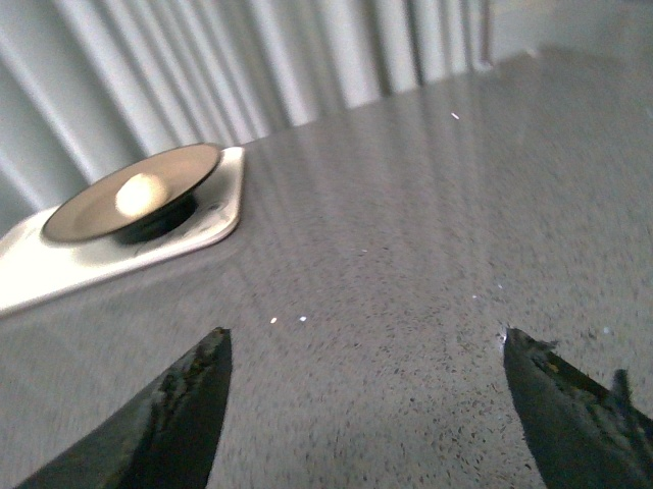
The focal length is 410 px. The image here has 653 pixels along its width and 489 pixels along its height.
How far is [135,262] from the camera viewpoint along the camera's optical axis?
0.425 meters

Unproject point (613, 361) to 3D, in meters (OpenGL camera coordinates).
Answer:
(0.145, -0.057, -0.204)

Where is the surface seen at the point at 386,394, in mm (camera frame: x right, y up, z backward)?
(33, -81, -226)

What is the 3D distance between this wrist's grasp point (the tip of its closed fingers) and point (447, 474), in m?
0.126

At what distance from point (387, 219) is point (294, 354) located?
0.159 m

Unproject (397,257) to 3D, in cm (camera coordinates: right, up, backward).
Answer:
(5.6, -0.6, -32.2)

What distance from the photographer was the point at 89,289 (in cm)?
43.2

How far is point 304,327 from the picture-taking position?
0.289m

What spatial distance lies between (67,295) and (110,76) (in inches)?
13.92

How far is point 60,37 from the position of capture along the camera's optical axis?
58.9 cm

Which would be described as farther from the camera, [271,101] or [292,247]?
[271,101]

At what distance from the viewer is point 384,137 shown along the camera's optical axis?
1.754 feet

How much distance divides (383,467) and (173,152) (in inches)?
19.95

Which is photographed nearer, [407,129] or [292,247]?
[292,247]

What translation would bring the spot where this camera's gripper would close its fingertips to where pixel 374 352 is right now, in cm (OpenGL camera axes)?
(2.2, -4.2, -15.1)

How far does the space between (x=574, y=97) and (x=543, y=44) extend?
24.7 cm

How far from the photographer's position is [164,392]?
7.4 cm

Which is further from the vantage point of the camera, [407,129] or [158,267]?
[407,129]

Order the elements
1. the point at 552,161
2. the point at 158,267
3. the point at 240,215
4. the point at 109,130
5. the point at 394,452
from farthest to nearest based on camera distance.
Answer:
the point at 109,130
the point at 240,215
the point at 158,267
the point at 552,161
the point at 394,452

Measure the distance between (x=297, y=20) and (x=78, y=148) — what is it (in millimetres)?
403

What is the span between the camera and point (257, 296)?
335 millimetres

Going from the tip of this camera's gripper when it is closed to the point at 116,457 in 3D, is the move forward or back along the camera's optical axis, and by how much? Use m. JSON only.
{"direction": "back", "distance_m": 0.041}

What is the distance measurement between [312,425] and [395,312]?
0.092 meters

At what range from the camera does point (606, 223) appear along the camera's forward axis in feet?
0.929

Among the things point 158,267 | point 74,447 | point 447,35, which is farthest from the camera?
point 447,35

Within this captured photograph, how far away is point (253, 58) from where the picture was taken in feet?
2.026

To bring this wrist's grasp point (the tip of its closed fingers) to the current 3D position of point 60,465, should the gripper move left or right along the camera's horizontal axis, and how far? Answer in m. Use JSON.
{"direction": "left", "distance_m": 0.047}
